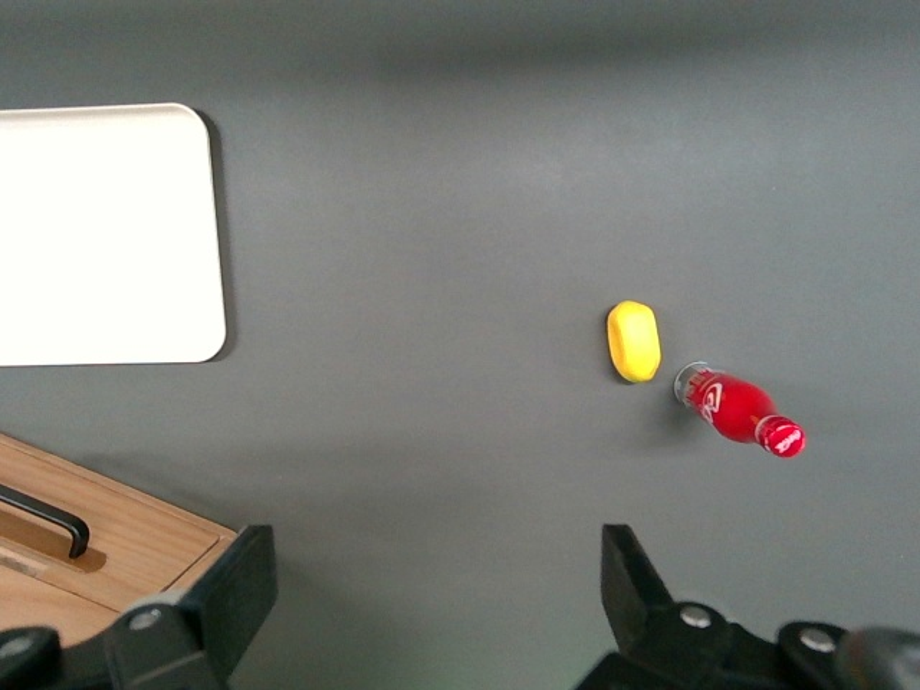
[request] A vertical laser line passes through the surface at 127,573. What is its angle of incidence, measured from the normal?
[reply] 82 deg
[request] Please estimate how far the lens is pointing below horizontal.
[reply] 82 deg
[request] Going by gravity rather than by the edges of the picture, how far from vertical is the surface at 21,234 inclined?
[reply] 90 deg
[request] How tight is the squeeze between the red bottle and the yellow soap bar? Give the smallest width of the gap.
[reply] 3.5 cm
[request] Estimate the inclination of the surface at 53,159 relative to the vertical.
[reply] 90 deg
